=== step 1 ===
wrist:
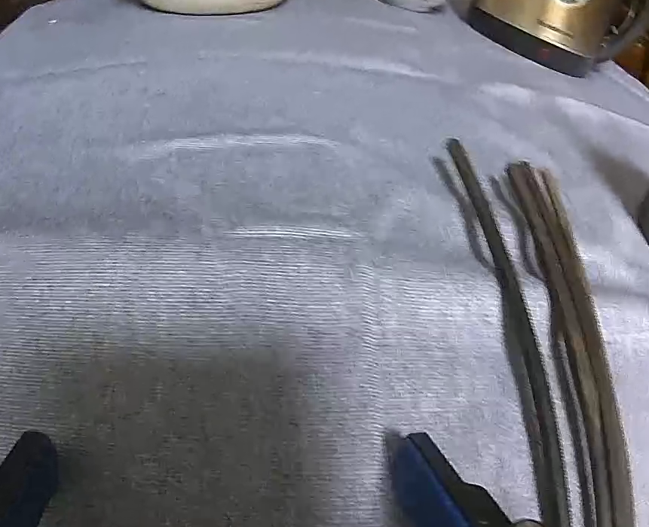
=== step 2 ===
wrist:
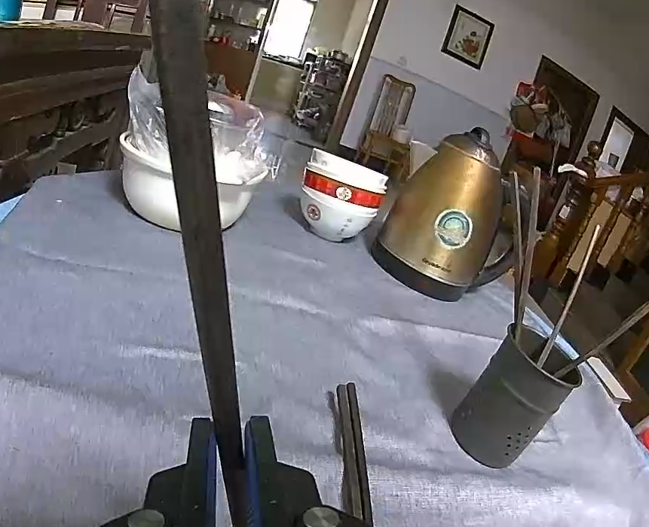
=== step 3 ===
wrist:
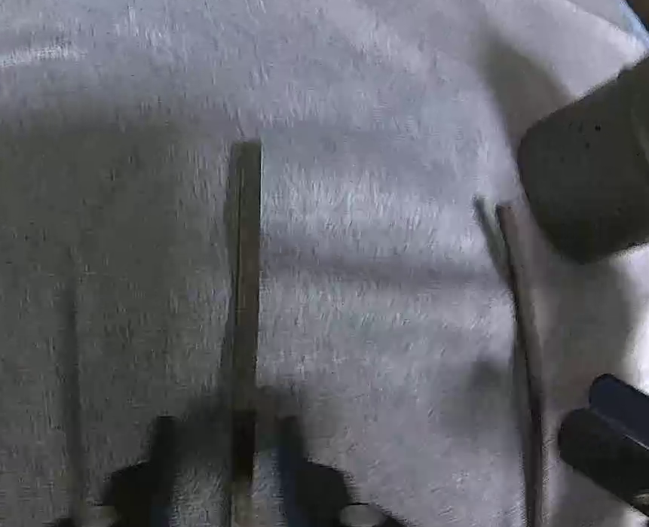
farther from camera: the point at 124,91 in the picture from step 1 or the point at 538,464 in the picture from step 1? The point at 124,91 in the picture from step 1.
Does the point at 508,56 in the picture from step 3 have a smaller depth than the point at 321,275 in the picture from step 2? Yes.
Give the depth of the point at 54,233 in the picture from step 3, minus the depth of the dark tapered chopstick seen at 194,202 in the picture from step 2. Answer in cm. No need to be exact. 4 cm.
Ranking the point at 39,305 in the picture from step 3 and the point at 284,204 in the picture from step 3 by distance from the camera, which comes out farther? The point at 284,204 in the picture from step 3.
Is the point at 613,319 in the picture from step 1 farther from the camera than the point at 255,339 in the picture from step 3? Yes.
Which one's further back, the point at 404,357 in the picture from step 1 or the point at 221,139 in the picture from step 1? The point at 221,139 in the picture from step 1.
